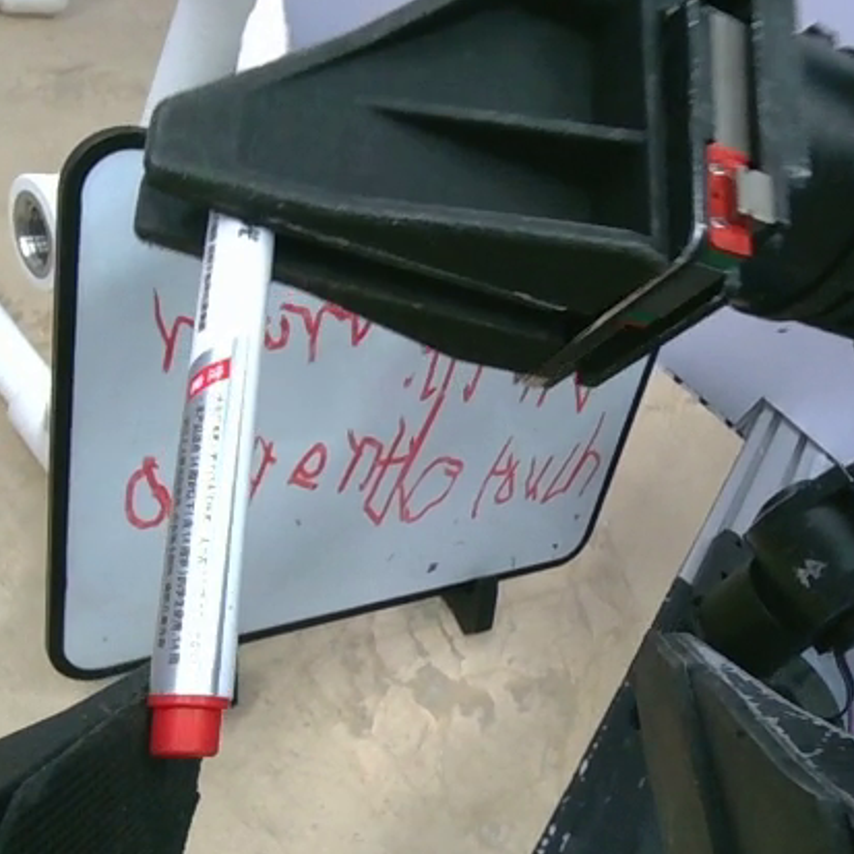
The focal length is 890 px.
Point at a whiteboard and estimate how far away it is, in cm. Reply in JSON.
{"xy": [305, 559], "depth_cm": 39.0}
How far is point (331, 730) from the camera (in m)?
0.41
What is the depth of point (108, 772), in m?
0.09
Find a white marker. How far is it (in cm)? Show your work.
Position in the image: (214, 455)
Edges: (186, 756), (232, 219)
Size in the image = sqrt((232 - 186)^2 + (756 - 219)^2) = 539 px
Physical size ≈ 7.8 cm
Distance = focal length * physical size / size in the image = 890 * 7.8 / 539 = 12.9 cm
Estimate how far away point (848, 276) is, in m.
0.19
